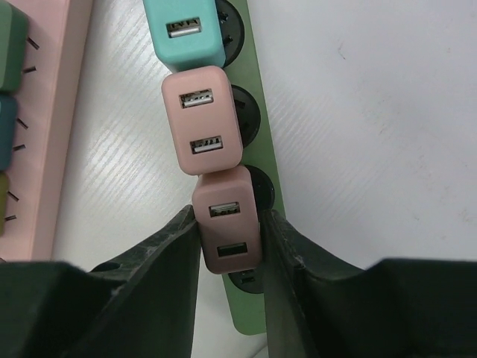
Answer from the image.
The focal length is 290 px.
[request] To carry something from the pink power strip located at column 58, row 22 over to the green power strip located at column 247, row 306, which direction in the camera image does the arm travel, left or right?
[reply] right
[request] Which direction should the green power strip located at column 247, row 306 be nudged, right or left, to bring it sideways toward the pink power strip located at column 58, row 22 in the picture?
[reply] left
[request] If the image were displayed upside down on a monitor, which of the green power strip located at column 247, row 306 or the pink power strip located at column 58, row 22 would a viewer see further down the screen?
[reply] the pink power strip
